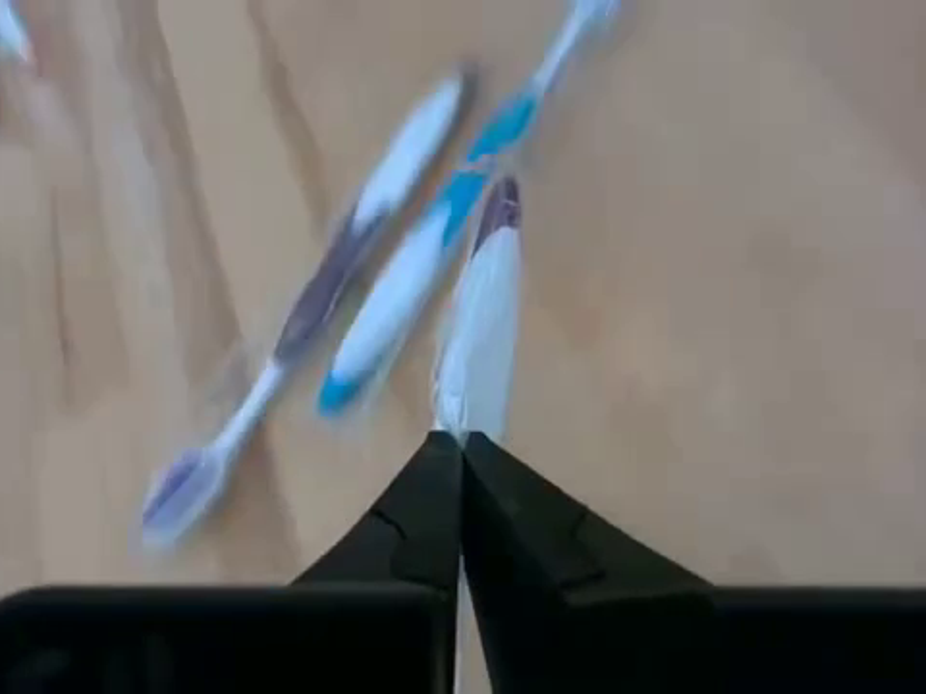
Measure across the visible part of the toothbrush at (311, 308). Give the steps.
Physical size ≈ 18.7 cm
Endpoints: (148, 544), (473, 77)
Size in pixels = √((473 − 148)² + (544 − 77)²) = 569 px
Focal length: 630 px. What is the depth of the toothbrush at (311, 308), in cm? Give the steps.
Depth = focal length × physical size / size in pixels = 630 × 18.7 / 569 = 20.7 cm
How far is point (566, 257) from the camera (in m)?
0.180
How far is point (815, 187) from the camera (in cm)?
16.3
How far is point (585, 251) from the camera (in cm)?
17.9
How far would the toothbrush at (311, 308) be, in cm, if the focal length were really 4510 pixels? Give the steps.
Depth = focal length × physical size / size in pixels = 4510 × 18.7 / 569 = 148.2 cm
